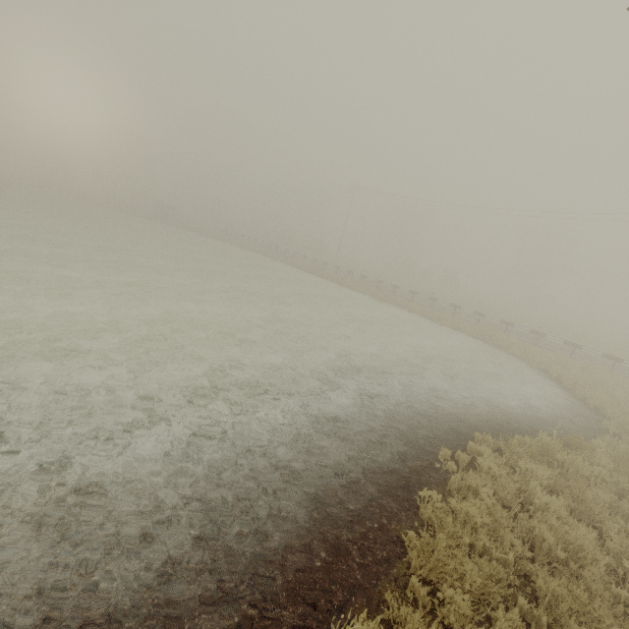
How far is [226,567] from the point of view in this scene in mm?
4125

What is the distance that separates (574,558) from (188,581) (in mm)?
5750

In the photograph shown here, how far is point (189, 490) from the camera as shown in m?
5.15

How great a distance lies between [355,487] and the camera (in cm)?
592

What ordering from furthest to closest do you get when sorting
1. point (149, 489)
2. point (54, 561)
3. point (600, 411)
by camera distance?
point (600, 411), point (149, 489), point (54, 561)

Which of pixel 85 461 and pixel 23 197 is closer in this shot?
pixel 85 461

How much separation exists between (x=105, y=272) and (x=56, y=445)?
50.7ft

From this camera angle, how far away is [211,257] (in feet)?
104

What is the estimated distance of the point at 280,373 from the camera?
10.0 metres

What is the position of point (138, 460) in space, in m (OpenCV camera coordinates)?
(-3.12, 2.58, 5.55)

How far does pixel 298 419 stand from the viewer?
7762 mm

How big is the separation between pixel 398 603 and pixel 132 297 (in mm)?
15233

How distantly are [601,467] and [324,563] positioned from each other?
8313 millimetres

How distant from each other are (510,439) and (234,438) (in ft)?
21.4

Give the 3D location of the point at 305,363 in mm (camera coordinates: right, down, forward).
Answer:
(-335, 1747, 11297)

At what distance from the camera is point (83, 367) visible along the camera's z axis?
820cm

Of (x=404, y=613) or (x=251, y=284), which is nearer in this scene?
(x=404, y=613)

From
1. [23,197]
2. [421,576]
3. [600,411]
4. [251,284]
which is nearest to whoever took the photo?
[421,576]

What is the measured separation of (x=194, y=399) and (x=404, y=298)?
24.4m

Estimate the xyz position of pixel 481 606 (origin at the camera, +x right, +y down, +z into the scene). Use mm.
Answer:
(2210, 3879, 4172)

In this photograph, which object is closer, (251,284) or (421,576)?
(421,576)

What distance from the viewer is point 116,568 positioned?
3861 mm
